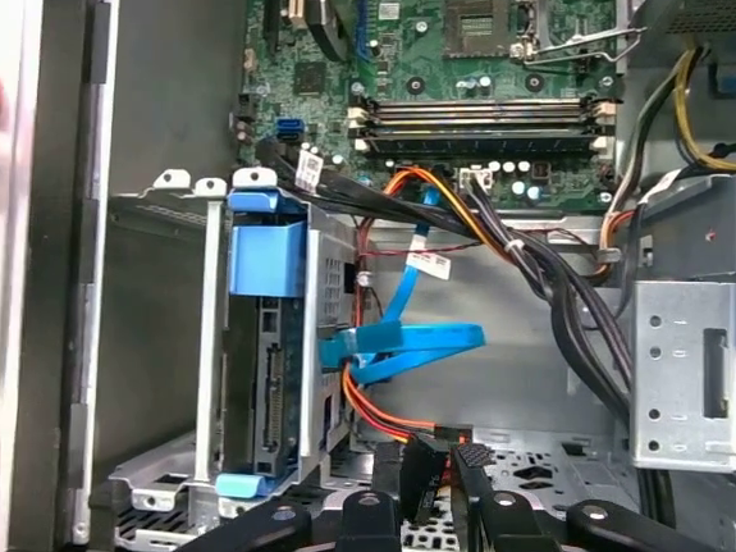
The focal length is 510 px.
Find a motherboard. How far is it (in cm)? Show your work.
Position in the image: (467, 67)
Endpoints: (245, 54), (617, 90)
Size in the image = sqrt((617 - 245)^2 + (90 - 54)^2) = 374 px
Real size: about 24.3 cm
Distance = focal length * real size / size in the image = 510 * 24.3 / 374 = 33.1 cm
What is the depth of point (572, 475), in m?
0.262
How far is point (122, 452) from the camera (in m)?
0.223
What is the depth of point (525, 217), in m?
0.320
